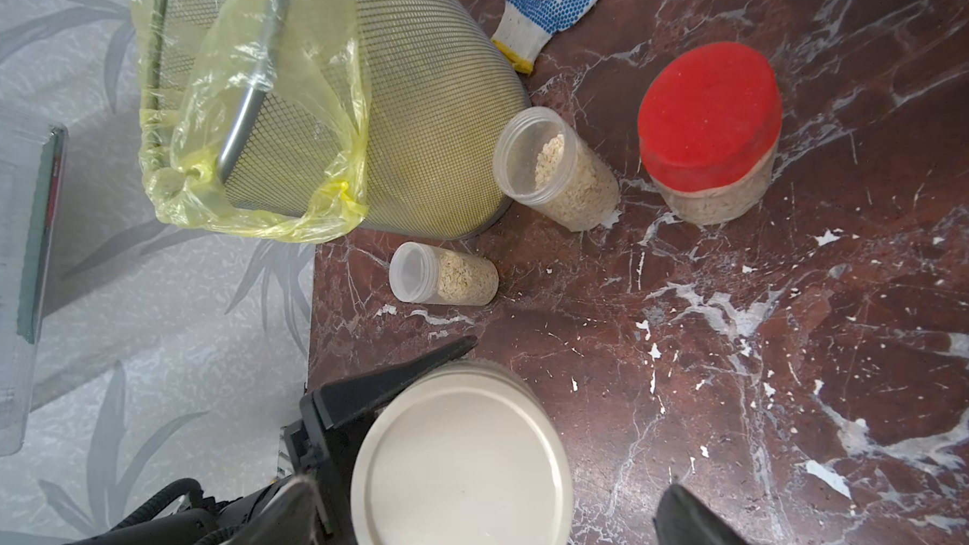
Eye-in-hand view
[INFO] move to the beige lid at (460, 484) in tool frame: 0.9 cm left, 2.9 cm down, 2.6 cm forward
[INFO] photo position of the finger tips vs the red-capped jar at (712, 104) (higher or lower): Lower
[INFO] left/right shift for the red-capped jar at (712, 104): 12.2 cm right
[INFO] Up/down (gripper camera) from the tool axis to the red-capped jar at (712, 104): Up
